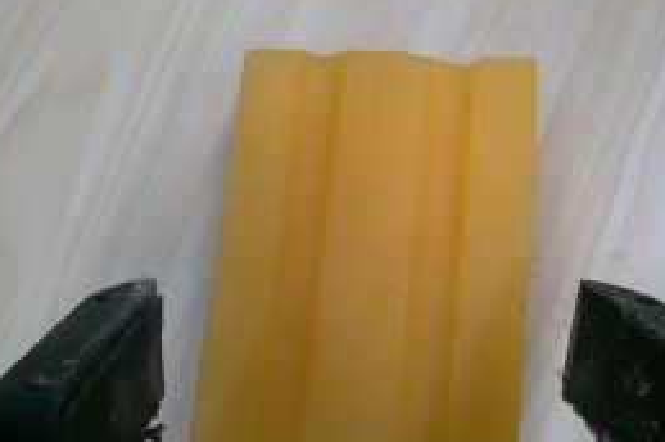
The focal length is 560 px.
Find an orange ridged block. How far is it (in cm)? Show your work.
Location: (368, 289)
Endpoints: (215, 274), (525, 300)
Size in pixels = √((525 - 215)² + (300 - 274)²) = 311 px
True size ≈ 6.9 cm
Distance from the camera = focal length × true size / size in pixels = 560 × 6.9 / 311 = 12.4 cm
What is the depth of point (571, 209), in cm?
15.2
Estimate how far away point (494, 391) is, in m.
0.117
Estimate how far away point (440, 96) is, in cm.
12.9
